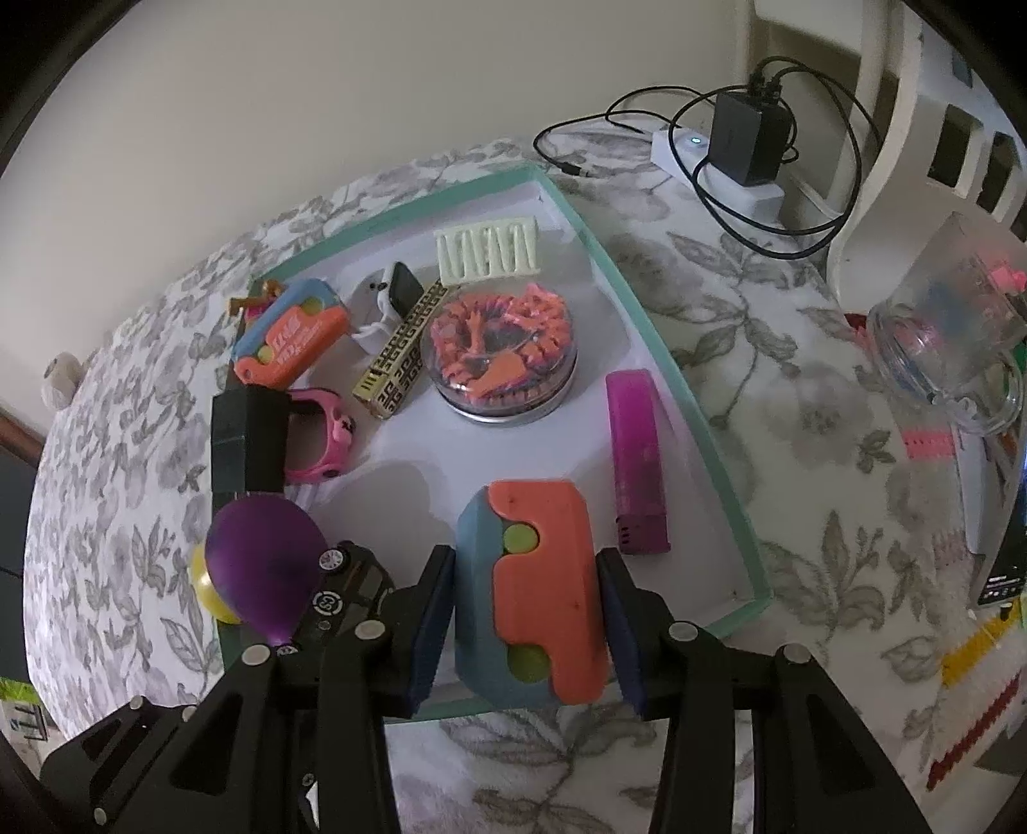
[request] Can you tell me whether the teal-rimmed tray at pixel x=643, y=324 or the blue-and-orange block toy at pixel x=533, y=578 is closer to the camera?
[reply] the blue-and-orange block toy
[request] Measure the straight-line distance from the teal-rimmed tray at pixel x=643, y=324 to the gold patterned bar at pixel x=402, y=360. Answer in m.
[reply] 0.115m
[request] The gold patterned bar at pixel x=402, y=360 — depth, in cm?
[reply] 18.3cm
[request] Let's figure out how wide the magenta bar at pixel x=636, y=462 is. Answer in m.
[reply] 0.020m
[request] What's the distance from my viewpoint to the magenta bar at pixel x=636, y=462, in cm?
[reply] 15.7cm
